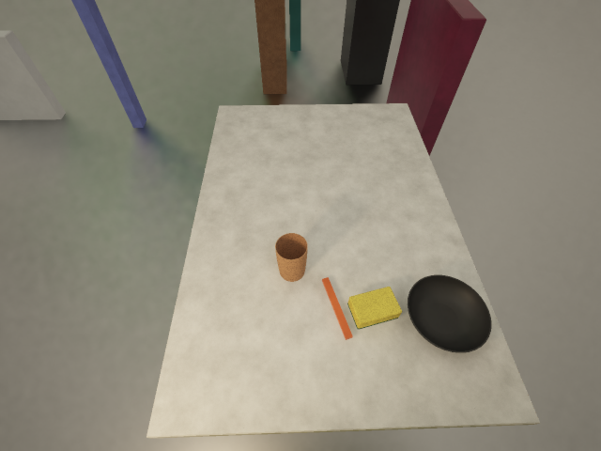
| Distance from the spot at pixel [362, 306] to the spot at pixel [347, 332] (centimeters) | 6.7 |
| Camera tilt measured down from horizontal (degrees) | 53 |
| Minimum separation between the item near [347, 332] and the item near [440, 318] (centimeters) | 13.6 |
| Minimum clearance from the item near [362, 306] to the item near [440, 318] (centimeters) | 1.3 |
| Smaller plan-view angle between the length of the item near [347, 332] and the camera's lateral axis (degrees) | 72 |
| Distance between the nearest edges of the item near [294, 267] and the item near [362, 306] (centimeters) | 13.0 |
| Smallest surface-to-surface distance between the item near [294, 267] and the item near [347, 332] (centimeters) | 4.8 |
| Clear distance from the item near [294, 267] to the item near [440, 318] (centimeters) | 25.3 |
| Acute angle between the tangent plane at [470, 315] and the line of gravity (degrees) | 54 |
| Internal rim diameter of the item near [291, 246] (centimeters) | 7.4 |
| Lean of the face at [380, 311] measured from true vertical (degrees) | 89 |
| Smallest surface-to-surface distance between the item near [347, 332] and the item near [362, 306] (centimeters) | 1.9 |
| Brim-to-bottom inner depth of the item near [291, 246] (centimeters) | 11.0 |
